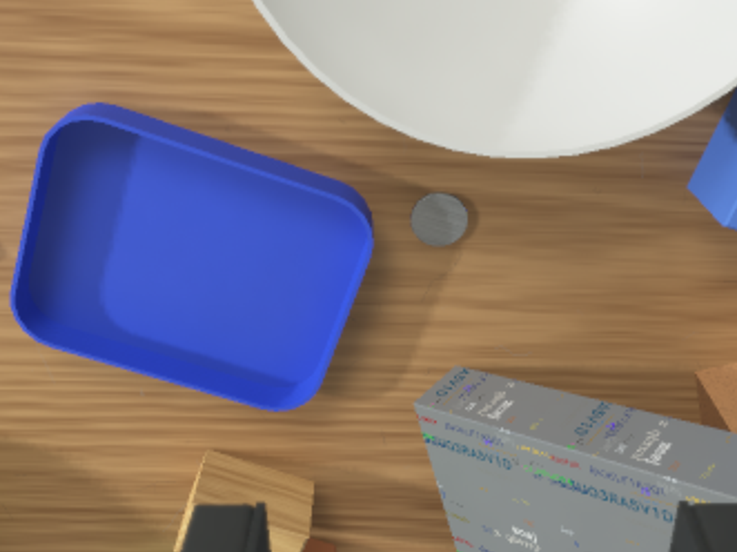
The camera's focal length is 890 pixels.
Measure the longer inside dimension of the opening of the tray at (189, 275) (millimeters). 110
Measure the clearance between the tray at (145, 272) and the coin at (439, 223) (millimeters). 13
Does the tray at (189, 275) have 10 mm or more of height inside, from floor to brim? yes
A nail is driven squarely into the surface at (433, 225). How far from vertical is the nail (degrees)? 0
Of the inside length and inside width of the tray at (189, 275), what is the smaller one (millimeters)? 86
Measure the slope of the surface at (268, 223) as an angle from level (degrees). 0
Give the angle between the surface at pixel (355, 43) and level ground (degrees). 52
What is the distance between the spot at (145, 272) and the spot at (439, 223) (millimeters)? 107
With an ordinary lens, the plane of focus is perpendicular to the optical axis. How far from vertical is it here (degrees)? 65
